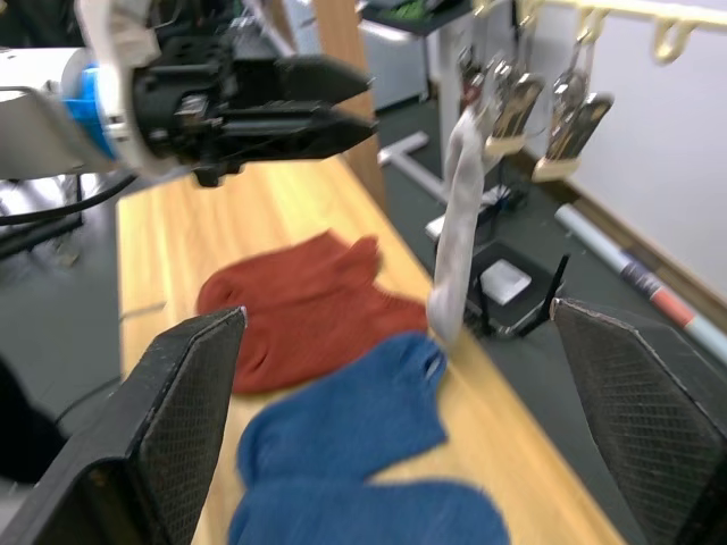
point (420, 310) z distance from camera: 15.3 in
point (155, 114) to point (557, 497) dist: 12.7 in
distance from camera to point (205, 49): 8.3 in
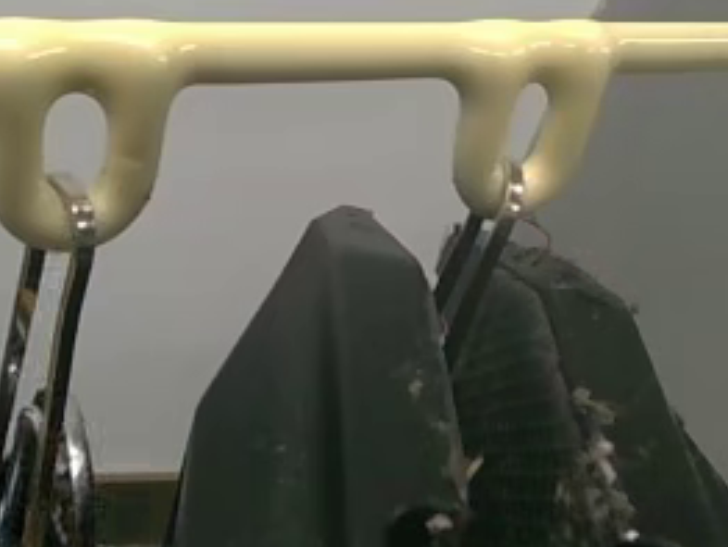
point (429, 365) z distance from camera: 2.9 in
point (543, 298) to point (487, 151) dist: 0.7 in
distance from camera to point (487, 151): 3.8 in
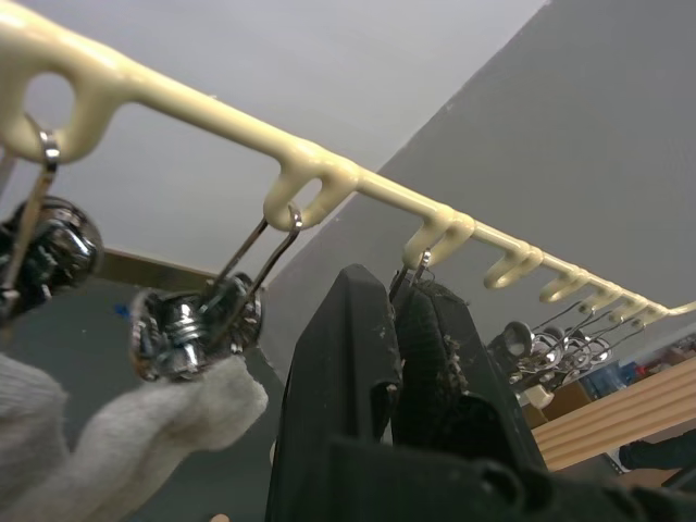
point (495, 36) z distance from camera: 29.6 in
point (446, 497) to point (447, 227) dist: 2.8 in
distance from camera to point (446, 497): 1.9 in
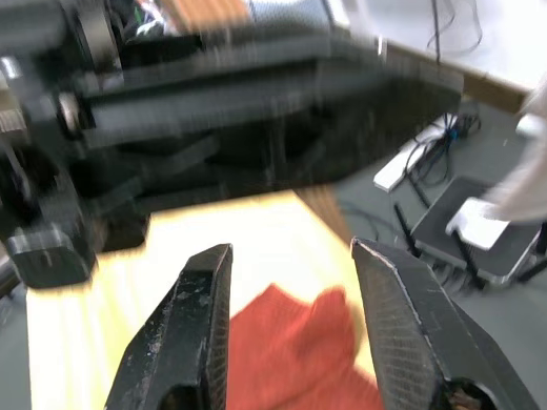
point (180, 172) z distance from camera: 3.2 in
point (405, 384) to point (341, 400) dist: 7.8 in
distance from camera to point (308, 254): 13.2 in
